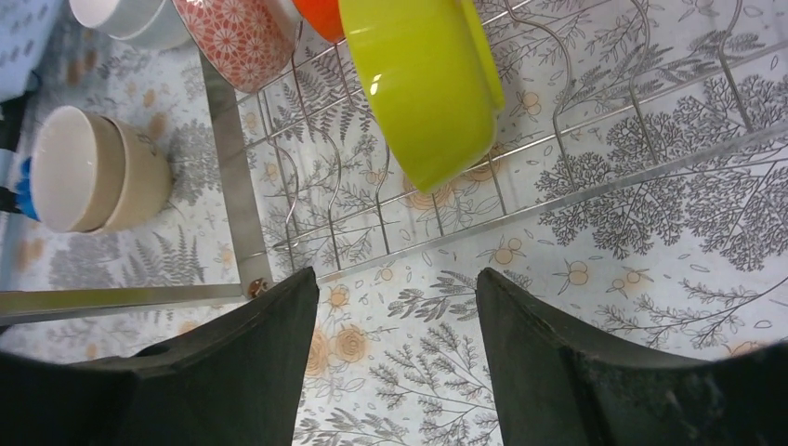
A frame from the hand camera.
**Say right or left: which way should the glossy white bowl near [163, 34] move to be centred horizontally in this photo?**
right

**Does going left move the gripper toward the patterned bowl near [247, 46]?**
yes

**With respect to the glossy white bowl near [163, 34], where is the patterned bowl near [247, 46] in depth from the camera: closer or farther?**
closer

